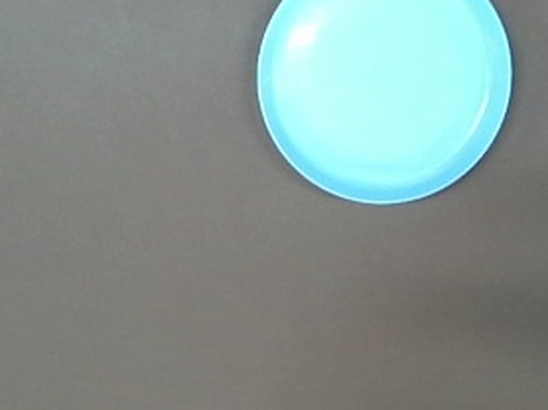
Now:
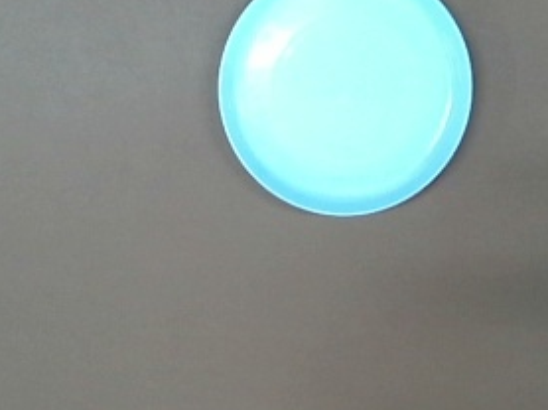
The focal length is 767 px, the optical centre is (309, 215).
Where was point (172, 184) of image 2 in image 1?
[200, 153]
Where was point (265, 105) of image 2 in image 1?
[302, 84]
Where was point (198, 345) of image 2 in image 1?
[207, 316]
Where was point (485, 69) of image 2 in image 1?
[525, 73]
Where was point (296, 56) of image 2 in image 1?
[339, 39]
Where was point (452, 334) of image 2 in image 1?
[460, 331]
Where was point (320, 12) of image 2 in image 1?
out of view
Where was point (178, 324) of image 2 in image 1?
[190, 292]
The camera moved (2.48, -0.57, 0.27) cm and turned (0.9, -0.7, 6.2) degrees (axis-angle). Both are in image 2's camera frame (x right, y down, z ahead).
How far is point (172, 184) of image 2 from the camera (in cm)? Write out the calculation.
Match in image 1: (200, 153)
Lens distortion: small
With the camera's turn undone = (200, 153) rotated by (-0.9, 0.7, -6.2) degrees = (204, 177)
Disparity in x = 204 - 172 = 32 px
Pixels from centre = 204 - 309 = -105 px
Depth = (focal length · move right - pixels from centre · move ahead) / disparity = (767 · 2.48 - (-105) · 0.27) / 32 = (1902.16 - (-28.35)) / 32 = 1930.51 / 32 = 60.3 cm
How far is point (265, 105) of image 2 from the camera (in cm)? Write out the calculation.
Match in image 1: (302, 84)
Lens distortion: small
With the camera's turn undone = (302, 84) rotated by (-0.9, 0.7, -6.2) degrees = (298, 97)
Disparity in x = 298 - 265 = 33 px
Pixels from centre = 298 - 309 = -11 px
Depth = (focal length · move right - pixels from centre · move ahead) / disparity = (767 · 2.48 - (-11) · 0.27) / 33 = (1902.16 - (-2.97)) / 33 = 1905.13 / 33 = 57.7 cm
